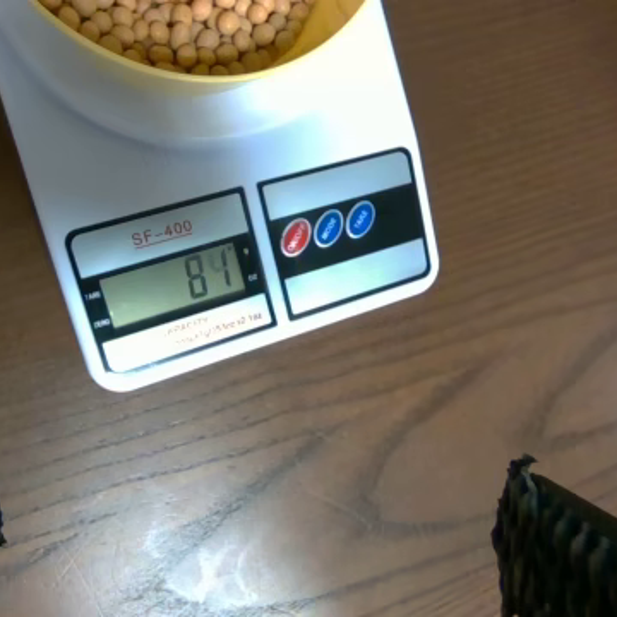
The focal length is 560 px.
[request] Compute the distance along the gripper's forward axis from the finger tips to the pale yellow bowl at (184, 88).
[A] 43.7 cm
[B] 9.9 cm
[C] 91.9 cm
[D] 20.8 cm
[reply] B
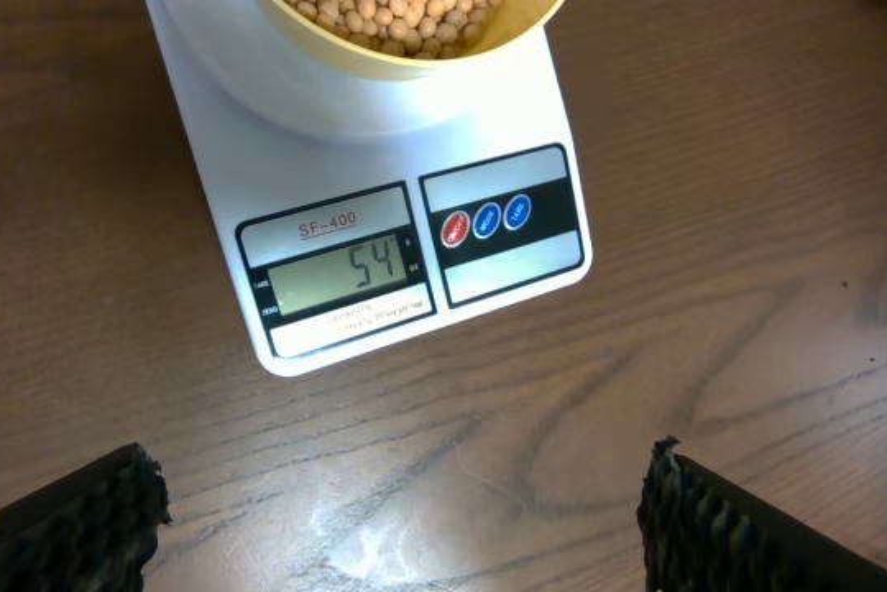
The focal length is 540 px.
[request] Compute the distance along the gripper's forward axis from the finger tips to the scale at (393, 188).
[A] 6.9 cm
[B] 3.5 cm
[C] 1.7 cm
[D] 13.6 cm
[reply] D
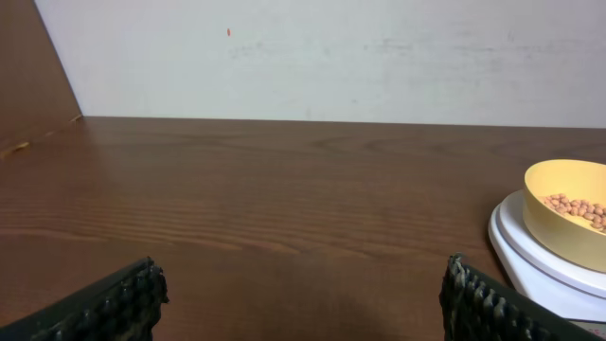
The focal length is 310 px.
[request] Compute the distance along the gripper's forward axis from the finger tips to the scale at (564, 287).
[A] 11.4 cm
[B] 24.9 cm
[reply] A
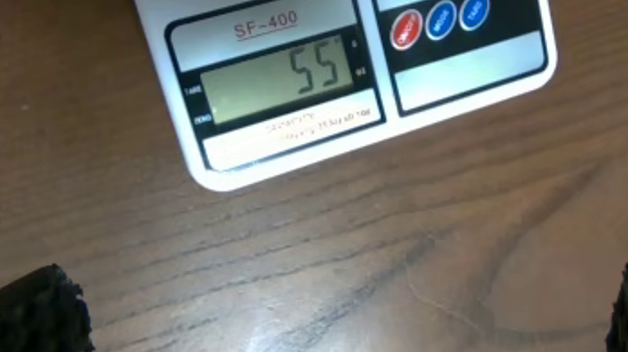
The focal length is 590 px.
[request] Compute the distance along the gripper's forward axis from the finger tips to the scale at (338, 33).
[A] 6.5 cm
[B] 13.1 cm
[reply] B
